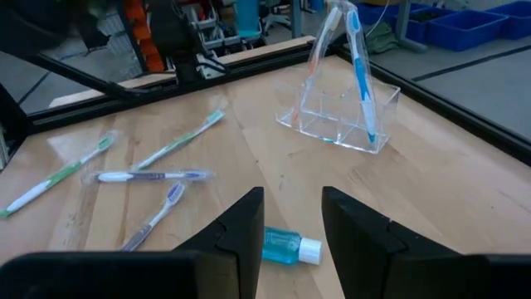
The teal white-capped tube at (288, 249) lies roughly seven inches from the fingertips.
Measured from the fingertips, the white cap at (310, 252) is seven inches away.
